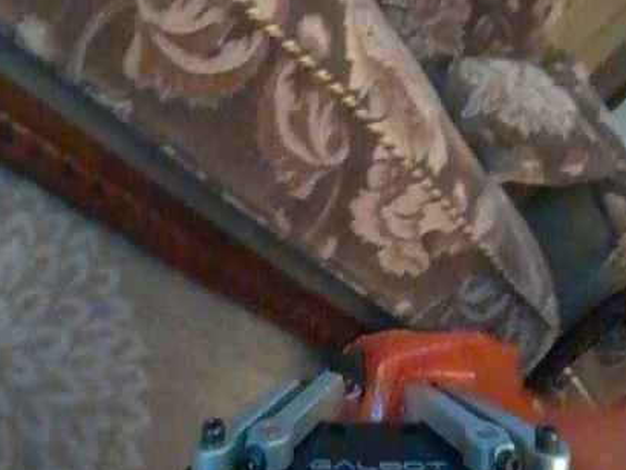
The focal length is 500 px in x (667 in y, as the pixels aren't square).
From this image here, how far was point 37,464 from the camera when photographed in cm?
61.5

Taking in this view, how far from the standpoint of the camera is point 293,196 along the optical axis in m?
0.64

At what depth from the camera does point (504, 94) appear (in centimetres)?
115.7

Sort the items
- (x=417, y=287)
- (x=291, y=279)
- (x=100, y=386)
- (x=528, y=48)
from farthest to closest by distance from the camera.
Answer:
1. (x=528, y=48)
2. (x=291, y=279)
3. (x=417, y=287)
4. (x=100, y=386)

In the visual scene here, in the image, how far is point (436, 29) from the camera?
1248 mm

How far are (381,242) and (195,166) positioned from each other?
281 mm

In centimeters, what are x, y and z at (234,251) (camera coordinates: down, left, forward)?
(1.8, 12.6, 81.3)

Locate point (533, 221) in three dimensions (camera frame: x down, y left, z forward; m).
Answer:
(-0.026, -0.531, 1.174)

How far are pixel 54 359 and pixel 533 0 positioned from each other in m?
1.31

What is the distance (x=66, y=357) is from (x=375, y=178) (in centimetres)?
45.8

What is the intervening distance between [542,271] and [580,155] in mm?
272

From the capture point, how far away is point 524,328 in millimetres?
965

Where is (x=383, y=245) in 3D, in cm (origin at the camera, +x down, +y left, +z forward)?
(1.0, -10.3, 72.8)

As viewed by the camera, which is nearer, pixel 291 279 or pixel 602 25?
pixel 291 279

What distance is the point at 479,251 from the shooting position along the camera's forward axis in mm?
815

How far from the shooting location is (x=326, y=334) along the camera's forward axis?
0.97m

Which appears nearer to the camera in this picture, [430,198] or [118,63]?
[118,63]

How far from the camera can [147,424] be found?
74.4 cm

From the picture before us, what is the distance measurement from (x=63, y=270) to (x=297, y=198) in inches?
14.57

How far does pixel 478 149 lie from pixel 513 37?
423 mm

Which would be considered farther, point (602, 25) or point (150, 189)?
point (602, 25)

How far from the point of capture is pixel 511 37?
4.438 feet

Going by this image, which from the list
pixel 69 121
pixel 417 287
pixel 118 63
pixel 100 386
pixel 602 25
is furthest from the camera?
pixel 602 25
